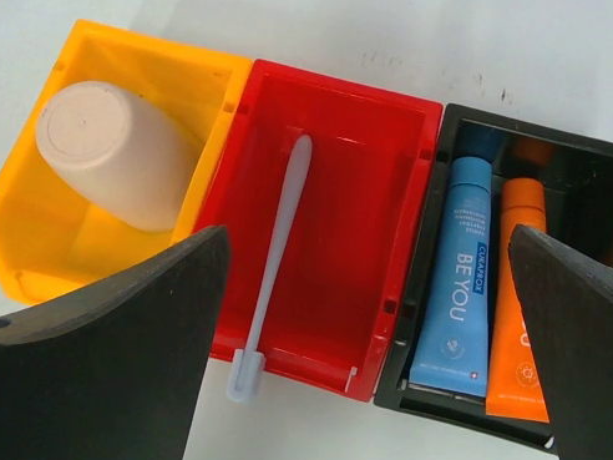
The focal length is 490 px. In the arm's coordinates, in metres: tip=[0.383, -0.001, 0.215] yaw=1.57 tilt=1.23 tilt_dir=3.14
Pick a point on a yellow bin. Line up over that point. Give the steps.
Yellow bin: pixel (49, 243)
Going straight down, the gripper lands at: (369, 301)
Offset right in the image ≈ -0.212 m
Offset up in the image ≈ 0.034 m
Image right, in the arm's axes = (cos(yaw), sin(yaw)) = (cos(1.57), sin(1.57)) = (0.001, 1.000)
Image up, in the arm's axes = (-sin(yaw), cos(yaw)) = (-1.000, 0.001)
Move = offset right * image right + offset up * image up = -0.212 * (0.001, 1.000) + 0.034 * (-1.000, 0.001) = (-0.034, -0.212) m
Target = tip + move = (0.383, -0.001) + (-0.034, -0.212) = (0.349, -0.213) m
Length of the move = sqrt((-0.034)^2 + (-0.212)^2) = 0.215 m
Lined up to begin with (within 0.02 m)? 0.215 >= 0.02, so no
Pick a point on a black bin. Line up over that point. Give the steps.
Black bin: pixel (592, 177)
Going straight down, the gripper lands at: (369, 301)
Offset right in the image ≈ 0.144 m
Offset up in the image ≈ 0.073 m
Image right, in the arm's axes = (cos(yaw), sin(yaw)) = (cos(1.57), sin(1.57)) = (0.001, 1.000)
Image up, in the arm's axes = (-sin(yaw), cos(yaw)) = (-1.000, 0.001)
Move = offset right * image right + offset up * image up = 0.144 * (0.001, 1.000) + 0.073 * (-1.000, 0.001) = (-0.073, 0.144) m
Target = tip + move = (0.383, -0.001) + (-0.073, 0.144) = (0.310, 0.143) m
Length of the move = sqrt((-0.073)^2 + 0.144^2) = 0.161 m
Lined up to begin with (within 0.02 m)? 0.161 >= 0.02, so no
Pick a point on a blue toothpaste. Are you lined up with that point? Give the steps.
Blue toothpaste: pixel (450, 359)
Going straight down, the gripper lands at: (369, 301)
Offset right in the image ≈ 0.047 m
Offset up in the image ≈ -0.037 m
Image right, in the arm's axes = (cos(yaw), sin(yaw)) = (cos(1.57), sin(1.57)) = (0.001, 1.000)
Image up, in the arm's axes = (-sin(yaw), cos(yaw)) = (-1.000, 0.001)
Move = offset right * image right + offset up * image up = 0.047 * (0.001, 1.000) + (-0.037) * (-1.000, 0.001) = (0.037, 0.047) m
Target = tip + move = (0.383, -0.001) + (0.037, 0.047) = (0.420, 0.046) m
Length of the move = sqrt(0.037^2 + 0.047^2) = 0.060 m
Lined up (within 0.02 m)? 0.060 >= 0.02, so no
